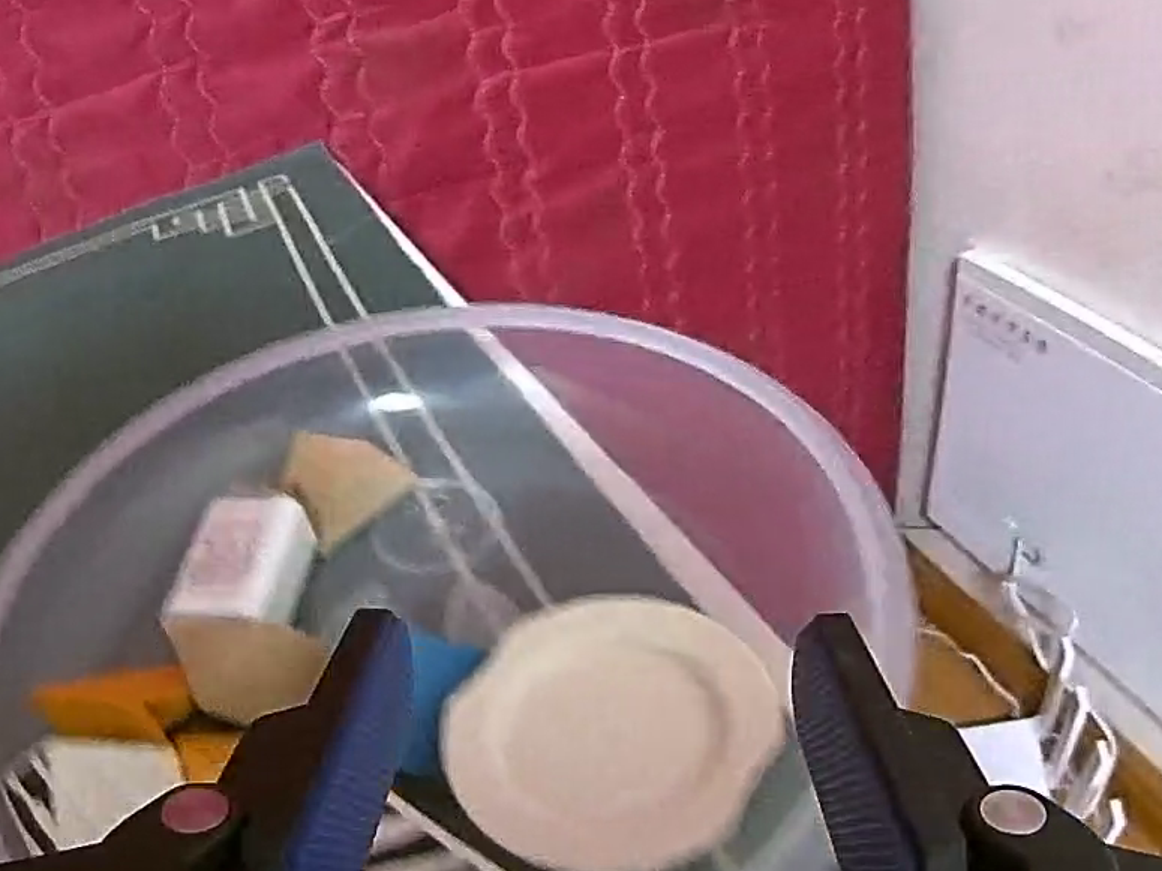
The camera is 173 mm above the tabletop.
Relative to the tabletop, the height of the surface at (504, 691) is 24 mm.
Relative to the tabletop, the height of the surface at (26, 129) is 70 mm.
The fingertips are 70 mm off the tabletop.
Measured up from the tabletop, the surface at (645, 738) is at 21 mm.
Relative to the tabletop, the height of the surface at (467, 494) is 0 mm.
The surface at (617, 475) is 0 mm above the tabletop.
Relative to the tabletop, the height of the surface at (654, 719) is 22 mm.
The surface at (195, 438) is 25 mm above the tabletop.
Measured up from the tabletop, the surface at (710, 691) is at 23 mm.
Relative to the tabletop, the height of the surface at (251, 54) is 70 mm.
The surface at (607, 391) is 17 mm above the tabletop.
